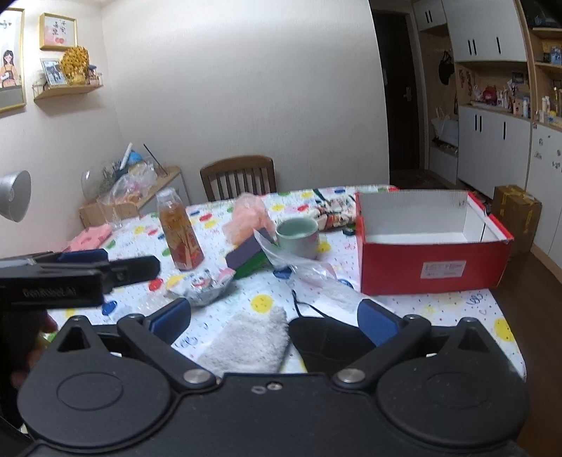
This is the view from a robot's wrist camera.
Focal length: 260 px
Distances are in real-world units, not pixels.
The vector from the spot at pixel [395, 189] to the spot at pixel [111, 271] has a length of 809 mm.
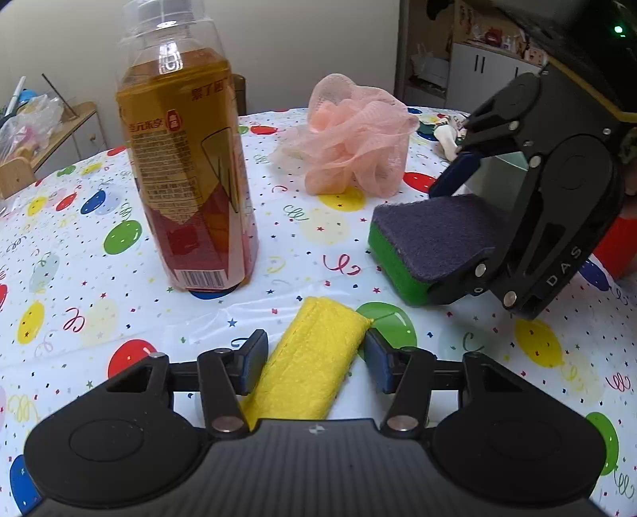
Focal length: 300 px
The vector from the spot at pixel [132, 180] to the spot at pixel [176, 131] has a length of 263 mm.
